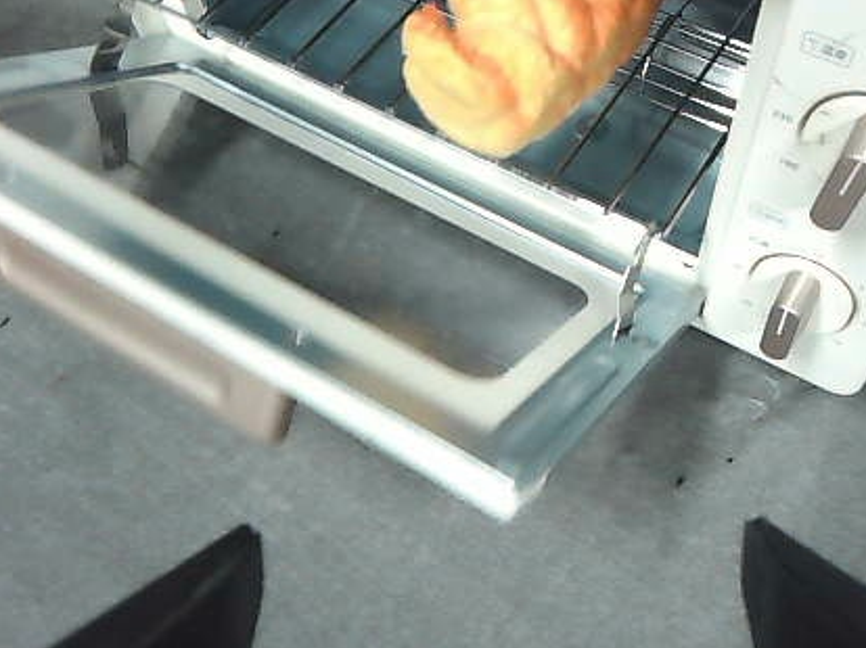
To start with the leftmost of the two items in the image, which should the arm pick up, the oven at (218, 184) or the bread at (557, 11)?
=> the oven
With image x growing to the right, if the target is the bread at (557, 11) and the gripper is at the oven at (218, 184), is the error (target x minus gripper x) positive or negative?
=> positive
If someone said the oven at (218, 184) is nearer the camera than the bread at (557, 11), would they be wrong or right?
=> wrong
